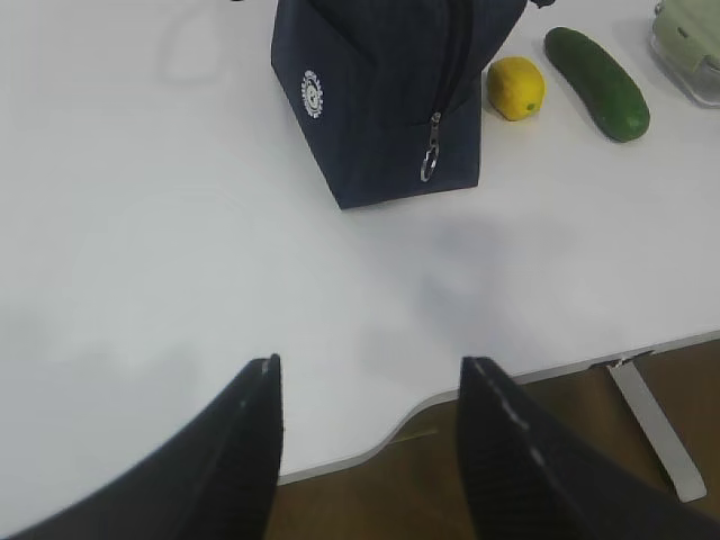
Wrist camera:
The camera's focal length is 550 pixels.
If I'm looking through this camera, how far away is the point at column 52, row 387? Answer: Maybe 31 cm.
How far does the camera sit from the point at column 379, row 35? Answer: Estimated at 31 cm.
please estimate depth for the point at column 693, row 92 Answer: 52 cm from the camera.
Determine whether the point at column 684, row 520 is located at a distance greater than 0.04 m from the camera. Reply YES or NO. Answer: YES
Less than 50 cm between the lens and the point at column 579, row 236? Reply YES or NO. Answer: YES
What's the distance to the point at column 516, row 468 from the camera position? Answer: Roughly 10 cm.
